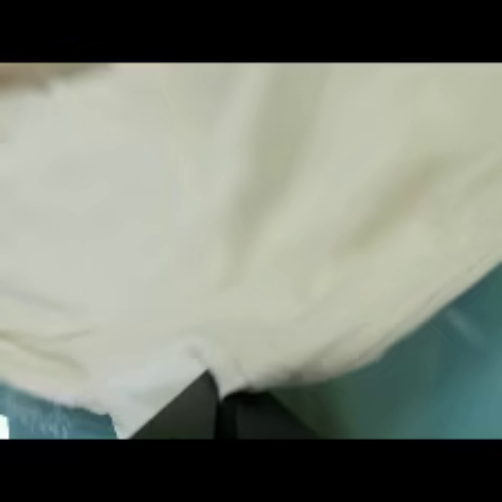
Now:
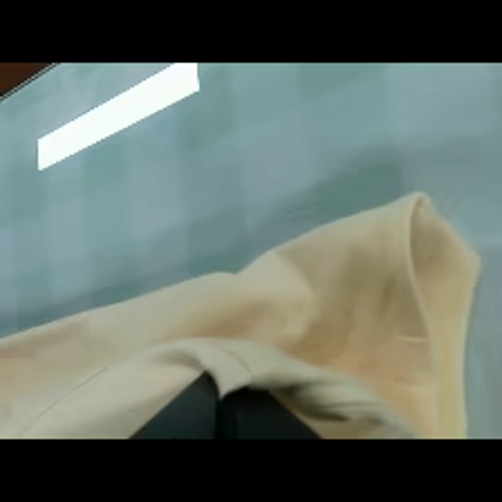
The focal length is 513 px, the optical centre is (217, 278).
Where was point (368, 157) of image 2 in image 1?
out of view
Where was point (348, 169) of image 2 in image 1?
out of view
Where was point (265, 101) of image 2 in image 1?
out of view
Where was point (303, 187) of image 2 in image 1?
out of view
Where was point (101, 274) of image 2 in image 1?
out of view
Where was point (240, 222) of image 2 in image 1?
out of view
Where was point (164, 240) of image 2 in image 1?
out of view
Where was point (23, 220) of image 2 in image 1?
out of view
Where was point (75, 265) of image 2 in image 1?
out of view
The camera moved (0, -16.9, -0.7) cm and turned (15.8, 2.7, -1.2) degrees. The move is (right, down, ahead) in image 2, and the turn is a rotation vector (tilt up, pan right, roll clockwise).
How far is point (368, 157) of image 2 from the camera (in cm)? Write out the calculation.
Match in image 1: out of view, so can't triangulate
Depth ≈ 22.3 cm
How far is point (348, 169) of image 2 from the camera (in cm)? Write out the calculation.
Match in image 1: out of view, so can't triangulate
Depth ≈ 22.7 cm
